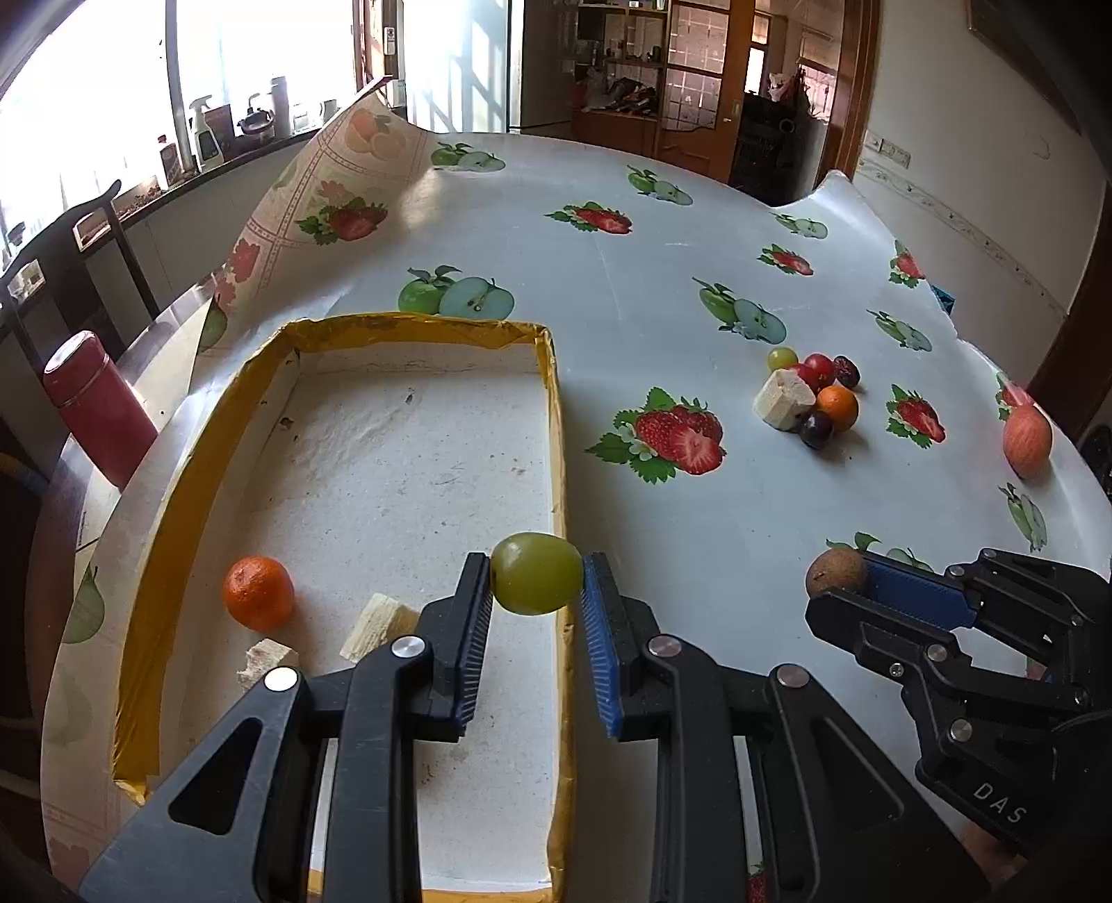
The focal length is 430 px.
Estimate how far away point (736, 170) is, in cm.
223.5
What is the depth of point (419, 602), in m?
0.181
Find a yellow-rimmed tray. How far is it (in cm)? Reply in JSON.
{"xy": [372, 449], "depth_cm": 23.8}
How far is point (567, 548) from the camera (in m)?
0.117
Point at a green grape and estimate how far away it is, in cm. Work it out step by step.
Location: (534, 569)
Endpoints: (491, 573), (582, 573)
Size in the image = 582 - 491 = 91 px
Actual size: about 2.5 cm
Depth = focal length * actual size / size in the image = 430 * 2.5 / 91 = 11.8 cm
